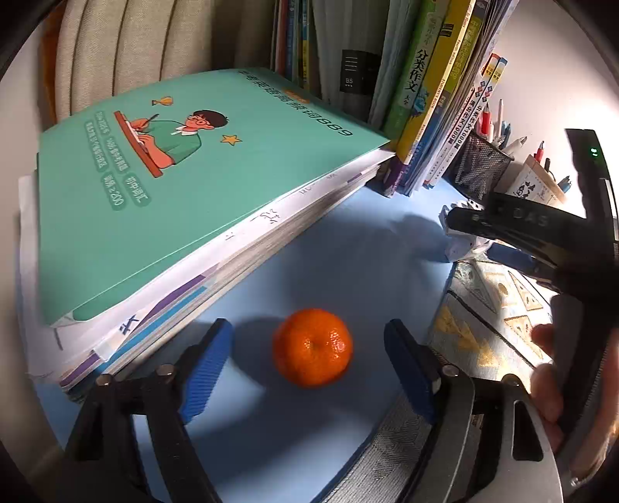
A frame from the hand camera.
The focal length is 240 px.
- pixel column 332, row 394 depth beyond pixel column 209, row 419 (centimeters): 2
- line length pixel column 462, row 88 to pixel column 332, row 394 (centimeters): 25
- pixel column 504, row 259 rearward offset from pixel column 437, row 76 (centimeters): 3
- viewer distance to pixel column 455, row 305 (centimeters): 16
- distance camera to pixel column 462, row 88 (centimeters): 13
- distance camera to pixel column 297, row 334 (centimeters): 9
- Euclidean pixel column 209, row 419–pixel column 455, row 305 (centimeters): 18
